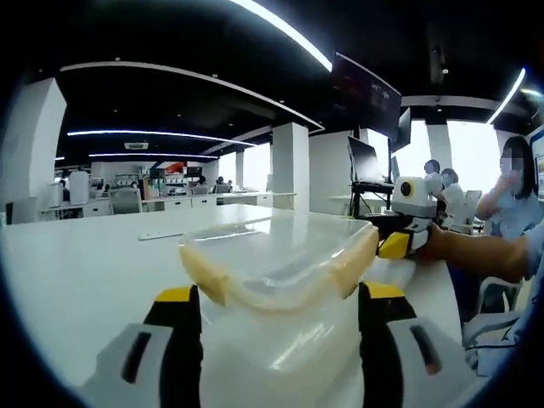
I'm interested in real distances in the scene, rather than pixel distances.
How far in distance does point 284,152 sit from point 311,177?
112.1 cm

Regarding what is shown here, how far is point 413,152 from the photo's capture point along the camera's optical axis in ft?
10.86

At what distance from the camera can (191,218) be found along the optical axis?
0.69 metres

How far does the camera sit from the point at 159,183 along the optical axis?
477.9cm

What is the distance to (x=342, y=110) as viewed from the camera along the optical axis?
0.75 meters

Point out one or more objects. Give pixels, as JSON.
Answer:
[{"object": "lid", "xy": [272, 229]}, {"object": "storage box", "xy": [280, 255]}, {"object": "white table", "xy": [76, 272]}]

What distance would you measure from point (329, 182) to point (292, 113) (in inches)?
81.27

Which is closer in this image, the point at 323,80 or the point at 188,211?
the point at 188,211

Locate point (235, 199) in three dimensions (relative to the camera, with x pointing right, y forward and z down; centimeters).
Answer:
(-76.4, 324.8, -8.6)

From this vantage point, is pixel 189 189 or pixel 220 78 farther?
pixel 189 189

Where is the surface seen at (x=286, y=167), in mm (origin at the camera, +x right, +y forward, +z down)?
(237, 4455, -930)

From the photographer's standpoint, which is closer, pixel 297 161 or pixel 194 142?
pixel 297 161

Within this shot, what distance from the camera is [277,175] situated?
4626mm

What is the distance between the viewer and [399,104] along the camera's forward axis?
2.800 feet

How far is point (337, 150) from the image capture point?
4614 mm

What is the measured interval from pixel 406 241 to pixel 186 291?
21.5 cm

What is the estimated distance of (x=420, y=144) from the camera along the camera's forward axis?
318.5 cm

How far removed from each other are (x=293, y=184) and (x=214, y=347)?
14.133 ft
